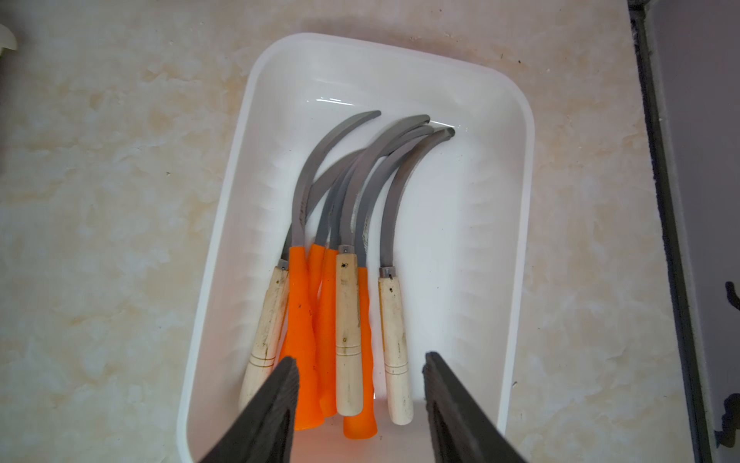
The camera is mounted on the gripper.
Sighting down the gripper, is the pale wooden-handled sickle at pixel 389,285 within 50 millimetres of that line? no
Tell me whether the white tray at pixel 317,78 sits left of the fingers. yes
how far is the white tray in front of gripper along the direction its pointing
(in mm) No need to be exact. Say it as you would aloud. two hundred twenty-four millimetres
Looking at this wrist-camera photo, should the end effector go up or down to be pointed right at the white tray? up
